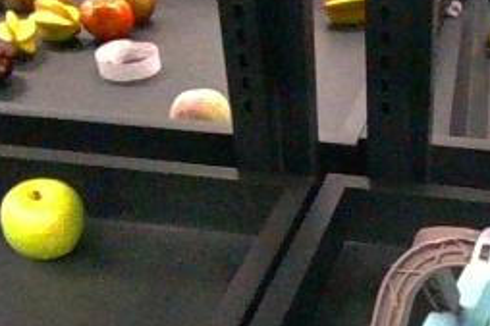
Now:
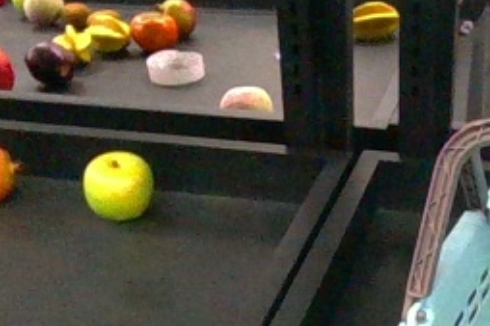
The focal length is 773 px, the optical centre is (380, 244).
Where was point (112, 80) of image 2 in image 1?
[58, 74]
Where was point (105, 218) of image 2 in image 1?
[27, 257]
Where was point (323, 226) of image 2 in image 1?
[274, 277]
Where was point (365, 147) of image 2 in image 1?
[330, 170]
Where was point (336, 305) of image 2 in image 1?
out of view
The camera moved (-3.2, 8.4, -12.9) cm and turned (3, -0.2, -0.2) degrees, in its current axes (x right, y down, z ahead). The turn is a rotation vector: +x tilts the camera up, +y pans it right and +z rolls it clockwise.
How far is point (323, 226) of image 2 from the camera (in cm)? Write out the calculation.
Match in image 1: (274, 277)
Lens distortion: small
Without the rotation = (274, 277) rotated by (-3, 0.2, 0.2) degrees = (276, 317)
Parallax in y = 317 − 226 = 91 px
Pixels from centre = 317 − 244 = 73 px
Depth = (focal length × move down − pixels from centre × move ahead) / parallax = (773 × 8.4 − 73 × (-12.9)) / 91 = (6493.2 − (-941.7)) / 91 = 7434.9 / 91 = 81.7 cm
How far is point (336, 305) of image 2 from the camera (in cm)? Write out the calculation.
Match in image 1: out of view, so can't triangulate
Depth by eye ≈ 77.9 cm
